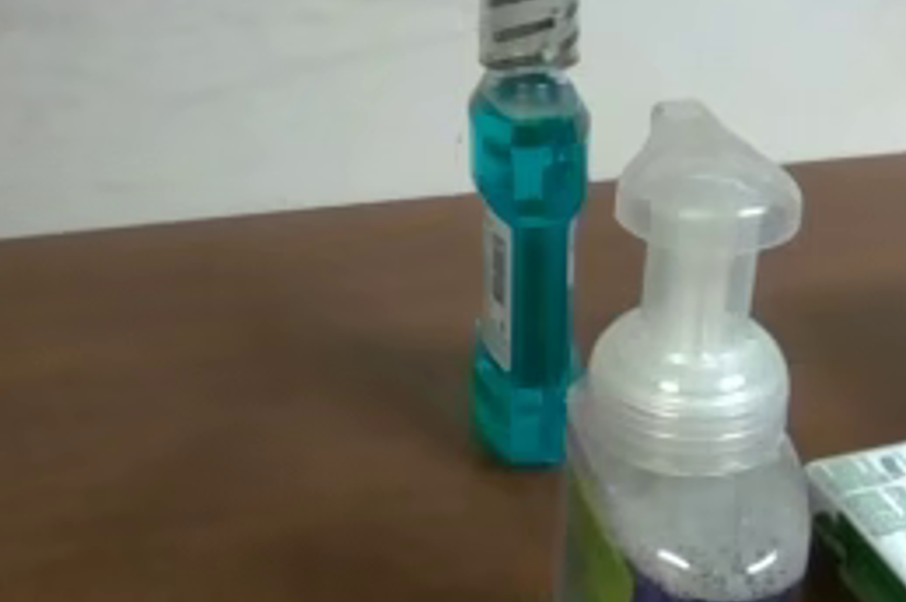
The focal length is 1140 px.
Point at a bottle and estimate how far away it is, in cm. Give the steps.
Location: (683, 498)
Edge pixels: (568, 483), (805, 501)
Size in pixels = sqrt((805 - 568)^2 + (501 - 483)^2) = 238 px
Actual size: about 5.0 cm
Depth = focal length * actual size / size in pixels = 1140 * 5.0 / 238 = 23.9 cm
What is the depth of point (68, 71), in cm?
58.0
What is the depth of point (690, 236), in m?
0.224
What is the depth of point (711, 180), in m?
0.227
